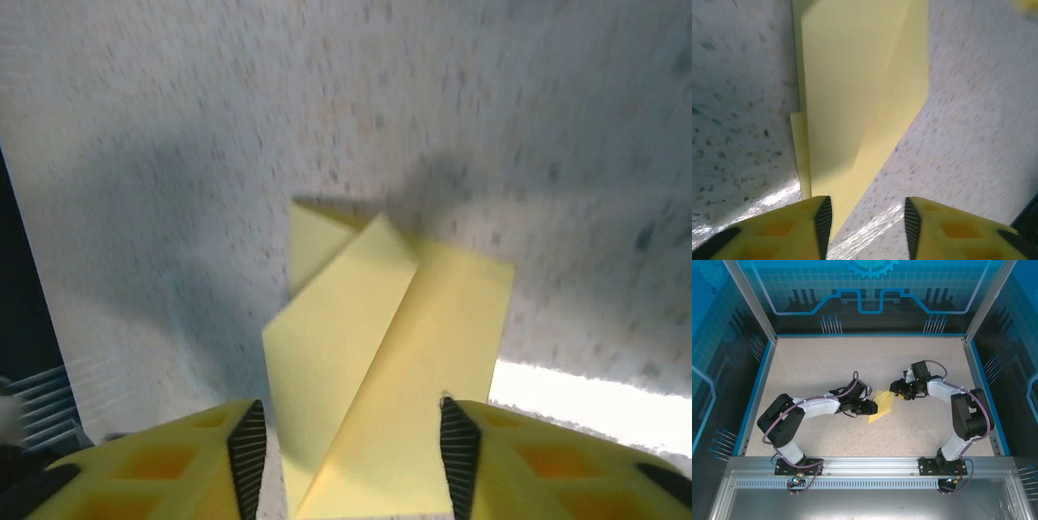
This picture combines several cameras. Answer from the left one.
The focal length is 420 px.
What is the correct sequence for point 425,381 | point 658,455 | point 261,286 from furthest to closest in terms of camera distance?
point 261,286 → point 425,381 → point 658,455

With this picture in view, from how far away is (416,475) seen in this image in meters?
0.165

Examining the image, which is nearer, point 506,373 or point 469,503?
point 469,503

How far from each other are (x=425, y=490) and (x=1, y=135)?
65.1cm

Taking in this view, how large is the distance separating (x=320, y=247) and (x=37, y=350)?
2.145 feet

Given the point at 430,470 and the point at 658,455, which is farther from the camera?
the point at 430,470

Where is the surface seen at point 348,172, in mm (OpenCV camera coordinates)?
(0, -33, 150)

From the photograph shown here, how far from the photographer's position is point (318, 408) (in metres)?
0.180

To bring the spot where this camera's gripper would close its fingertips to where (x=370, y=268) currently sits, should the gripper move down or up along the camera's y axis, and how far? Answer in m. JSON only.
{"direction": "up", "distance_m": 0.033}

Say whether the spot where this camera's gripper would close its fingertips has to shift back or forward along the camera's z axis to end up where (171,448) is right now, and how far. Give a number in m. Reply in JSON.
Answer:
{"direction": "back", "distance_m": 0.023}

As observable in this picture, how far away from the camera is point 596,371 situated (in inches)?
4.29

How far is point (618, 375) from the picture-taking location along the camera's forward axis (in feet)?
0.346

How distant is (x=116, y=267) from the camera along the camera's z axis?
35.1 centimetres

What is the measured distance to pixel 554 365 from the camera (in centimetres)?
11.6

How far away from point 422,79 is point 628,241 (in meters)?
0.069

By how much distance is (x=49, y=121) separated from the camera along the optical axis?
38.1 cm

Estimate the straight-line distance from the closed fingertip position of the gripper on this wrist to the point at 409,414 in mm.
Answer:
73

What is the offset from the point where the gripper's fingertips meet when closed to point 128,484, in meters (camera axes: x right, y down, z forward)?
(-0.032, -0.004, -0.034)

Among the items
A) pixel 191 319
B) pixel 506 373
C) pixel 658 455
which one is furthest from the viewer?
pixel 191 319

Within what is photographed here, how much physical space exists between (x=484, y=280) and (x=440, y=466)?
7.6cm

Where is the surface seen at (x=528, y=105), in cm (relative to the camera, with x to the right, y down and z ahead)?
(4.5, -3.9, 10.4)

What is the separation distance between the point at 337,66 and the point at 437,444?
13.7 cm

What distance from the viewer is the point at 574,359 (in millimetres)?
112

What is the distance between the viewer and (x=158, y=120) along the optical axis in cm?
23.8

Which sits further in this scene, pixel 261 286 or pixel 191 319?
pixel 191 319

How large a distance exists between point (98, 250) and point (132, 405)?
0.164 metres

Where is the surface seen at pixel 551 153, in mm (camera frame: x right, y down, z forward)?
(50, -27, 104)
